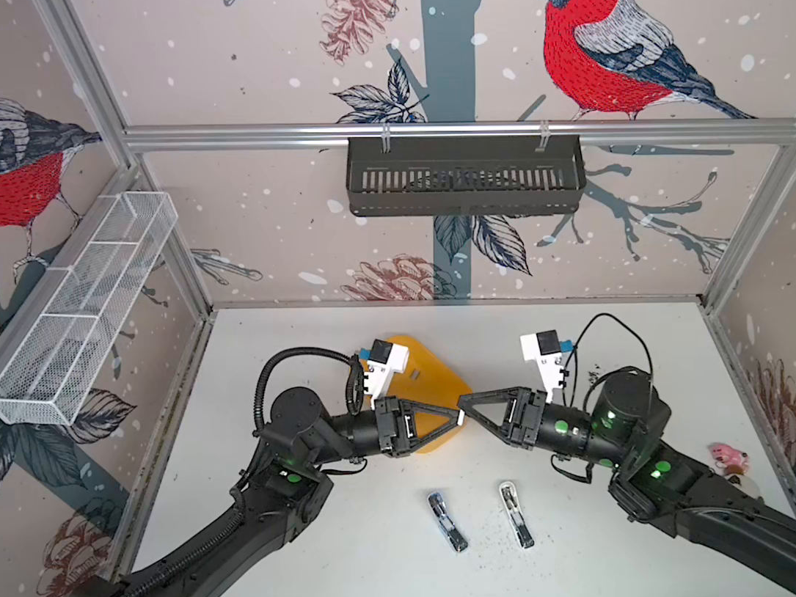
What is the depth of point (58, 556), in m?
0.809
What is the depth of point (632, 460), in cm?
56.5
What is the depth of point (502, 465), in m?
0.969
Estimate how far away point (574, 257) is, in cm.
119.5
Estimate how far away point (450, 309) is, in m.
1.260
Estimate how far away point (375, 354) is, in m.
0.683
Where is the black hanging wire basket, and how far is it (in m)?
(419, 176), 1.081 m
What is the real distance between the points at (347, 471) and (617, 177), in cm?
77.3
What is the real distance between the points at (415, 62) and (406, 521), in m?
0.769
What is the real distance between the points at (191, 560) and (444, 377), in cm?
66.3
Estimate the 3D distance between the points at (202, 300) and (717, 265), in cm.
118.1
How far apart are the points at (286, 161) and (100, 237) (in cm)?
34.9
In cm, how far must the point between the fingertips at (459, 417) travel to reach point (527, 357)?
11.3
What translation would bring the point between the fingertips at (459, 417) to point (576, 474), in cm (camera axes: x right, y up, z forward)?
13.6, -6.2, -3.9
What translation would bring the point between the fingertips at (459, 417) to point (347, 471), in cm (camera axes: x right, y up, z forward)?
-14.0, -6.7, -0.6
